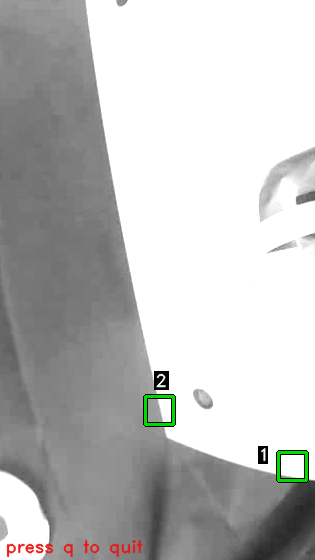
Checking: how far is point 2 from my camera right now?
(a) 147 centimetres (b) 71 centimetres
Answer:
(b)
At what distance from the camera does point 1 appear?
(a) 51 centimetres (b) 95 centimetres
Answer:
(a)
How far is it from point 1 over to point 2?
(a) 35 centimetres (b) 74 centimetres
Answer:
(a)
